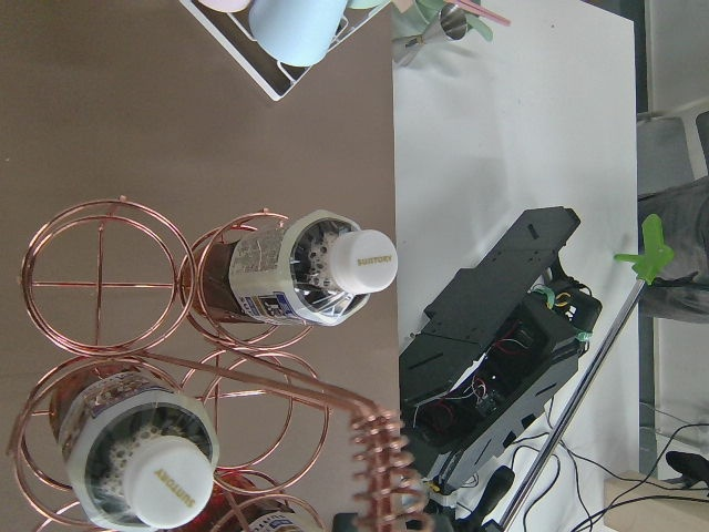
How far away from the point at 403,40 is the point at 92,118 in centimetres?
41.9

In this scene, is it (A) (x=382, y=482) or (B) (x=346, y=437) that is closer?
(A) (x=382, y=482)

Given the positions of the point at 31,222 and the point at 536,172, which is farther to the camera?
the point at 536,172

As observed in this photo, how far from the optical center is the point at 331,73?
0.591 m

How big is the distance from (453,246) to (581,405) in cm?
46.3

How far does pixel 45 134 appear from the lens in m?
0.461

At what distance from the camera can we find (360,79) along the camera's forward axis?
0.609 meters

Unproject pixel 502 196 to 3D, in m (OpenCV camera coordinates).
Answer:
(0.246, -0.120, 0.859)

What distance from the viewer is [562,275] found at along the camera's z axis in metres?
0.927

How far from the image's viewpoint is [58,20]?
460 millimetres

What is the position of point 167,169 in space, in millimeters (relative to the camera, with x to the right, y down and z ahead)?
(-186, -100, 513)

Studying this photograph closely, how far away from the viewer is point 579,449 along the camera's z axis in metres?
1.020

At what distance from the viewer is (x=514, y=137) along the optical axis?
2.854ft

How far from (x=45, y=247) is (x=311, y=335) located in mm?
284

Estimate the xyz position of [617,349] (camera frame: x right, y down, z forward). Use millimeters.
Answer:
(537, 165, 1053)

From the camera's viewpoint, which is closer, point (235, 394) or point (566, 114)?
point (235, 394)

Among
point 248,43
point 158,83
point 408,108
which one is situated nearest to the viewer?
point 158,83

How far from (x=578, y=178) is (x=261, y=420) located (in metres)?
0.721

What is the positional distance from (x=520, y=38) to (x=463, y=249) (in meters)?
0.373

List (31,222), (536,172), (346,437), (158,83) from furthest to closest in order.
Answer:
1. (536,172)
2. (346,437)
3. (158,83)
4. (31,222)

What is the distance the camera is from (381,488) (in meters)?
0.234

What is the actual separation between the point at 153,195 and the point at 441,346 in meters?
0.434

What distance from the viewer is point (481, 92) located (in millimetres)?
828
